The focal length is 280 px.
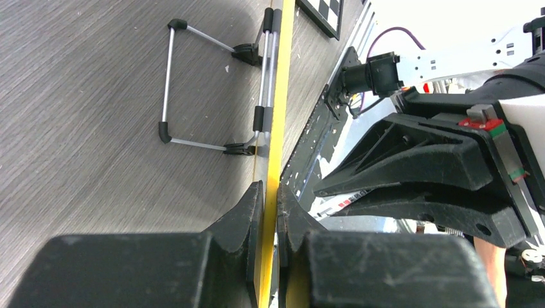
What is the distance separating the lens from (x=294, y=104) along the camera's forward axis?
0.52m

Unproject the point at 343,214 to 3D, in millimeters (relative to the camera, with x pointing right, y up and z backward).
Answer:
(53, -43, -204)

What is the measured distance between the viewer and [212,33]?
38.6 cm

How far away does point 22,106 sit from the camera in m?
0.24

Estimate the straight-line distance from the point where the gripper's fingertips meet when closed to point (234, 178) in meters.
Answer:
0.27

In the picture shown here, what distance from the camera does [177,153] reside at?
13.57 inches

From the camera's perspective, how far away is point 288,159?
0.51 m

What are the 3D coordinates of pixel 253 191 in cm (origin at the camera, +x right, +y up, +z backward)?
(-0.8, -1.6, -12.6)

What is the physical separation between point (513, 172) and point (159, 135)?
317 mm

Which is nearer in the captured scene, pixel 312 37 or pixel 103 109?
pixel 103 109

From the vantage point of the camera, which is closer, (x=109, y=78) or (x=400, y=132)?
(x=400, y=132)

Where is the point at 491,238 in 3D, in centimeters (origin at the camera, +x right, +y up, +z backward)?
(10.9, -4.1, -13.7)

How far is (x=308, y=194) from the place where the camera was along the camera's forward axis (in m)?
0.54

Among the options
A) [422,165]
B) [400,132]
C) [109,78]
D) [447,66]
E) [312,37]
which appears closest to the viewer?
[422,165]

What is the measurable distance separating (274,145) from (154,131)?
0.762 feet

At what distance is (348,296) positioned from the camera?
0.03m

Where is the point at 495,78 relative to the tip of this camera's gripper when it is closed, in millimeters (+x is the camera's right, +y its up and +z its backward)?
(136, 64, -15)

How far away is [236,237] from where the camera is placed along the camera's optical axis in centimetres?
7.6

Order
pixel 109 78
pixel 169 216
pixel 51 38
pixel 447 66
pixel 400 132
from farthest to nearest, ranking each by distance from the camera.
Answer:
pixel 447 66 → pixel 169 216 → pixel 109 78 → pixel 51 38 → pixel 400 132

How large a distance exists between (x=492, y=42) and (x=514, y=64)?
0.144 feet

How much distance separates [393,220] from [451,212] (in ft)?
2.56

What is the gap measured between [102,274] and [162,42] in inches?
14.04

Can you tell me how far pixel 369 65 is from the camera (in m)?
0.58

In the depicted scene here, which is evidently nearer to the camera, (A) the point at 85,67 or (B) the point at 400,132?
(B) the point at 400,132

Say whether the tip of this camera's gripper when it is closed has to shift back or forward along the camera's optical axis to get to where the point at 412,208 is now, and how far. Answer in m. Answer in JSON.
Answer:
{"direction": "forward", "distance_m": 0.020}

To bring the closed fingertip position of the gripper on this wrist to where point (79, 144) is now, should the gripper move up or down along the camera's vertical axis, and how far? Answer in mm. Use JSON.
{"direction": "up", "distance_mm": 29}

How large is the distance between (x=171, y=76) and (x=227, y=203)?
186mm
